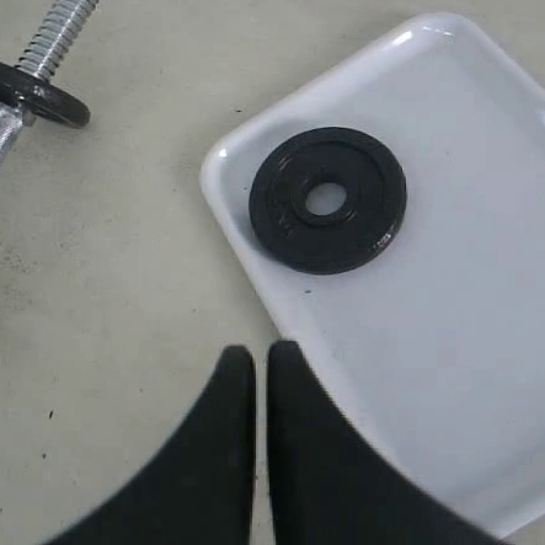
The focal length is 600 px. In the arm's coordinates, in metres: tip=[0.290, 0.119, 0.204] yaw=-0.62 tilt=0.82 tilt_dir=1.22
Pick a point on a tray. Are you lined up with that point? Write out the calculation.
Tray: pixel (506, 324)
Spot straight below the gripper: (358, 455)
Offset right in the picture ≈ 0.078 m
Offset up in the picture ≈ 0.062 m
Picture right, in the arm's axes = (cos(yaw), sin(yaw)) = (cos(-0.62), sin(-0.62)) = (0.814, -0.581)
Picture up, in the arm's axes = (-sin(yaw), cos(yaw)) = (0.581, 0.814)
Move = offset right × picture right + offset up × picture up = 0.078 × (0.814, -0.581) + 0.062 × (0.581, 0.814) = (0.100, 0.005) m
Goal = tip + move = (0.290, 0.119) + (0.100, 0.005) = (0.390, 0.124) m
Length of the move = √(0.100² + 0.005²) = 0.100 m
Lined up (within 0.02 m)? 0.100 ≥ 0.02, so no
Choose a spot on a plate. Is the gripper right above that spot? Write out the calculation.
Plate: pixel (373, 219)
Spot straight below the gripper: (358, 455)
Offset right in the picture ≈ 0.017 m
Offset up in the picture ≈ 0.121 m
Picture right, in the arm's axes = (cos(yaw), sin(yaw)) = (cos(-0.62), sin(-0.62)) = (0.814, -0.581)
Picture up, in the arm's axes = (-sin(yaw), cos(yaw)) = (0.581, 0.814)
Move = offset right × picture right + offset up × picture up = 0.017 × (0.814, -0.581) + 0.121 × (0.581, 0.814) = (0.084, 0.089) m
Goal = tip + move = (0.290, 0.119) + (0.084, 0.089) = (0.374, 0.208) m
Length of the move = √(0.084² + 0.089²) = 0.122 m
Lined up (within 0.02 m)? 0.122 ≥ 0.02, so no
